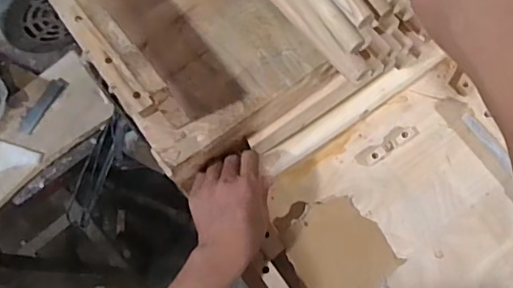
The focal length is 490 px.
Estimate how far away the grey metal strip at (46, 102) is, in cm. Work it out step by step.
Endpoints: (62, 78), (21, 132)
Actual span ~ 12.2 cm
Apparent span = sqrt((62 - 21)**2 + (132 - 78)**2) = 68 px
Depth = focal length * actual span / apparent span = 490 * 12.2 / 68 = 87.9 cm
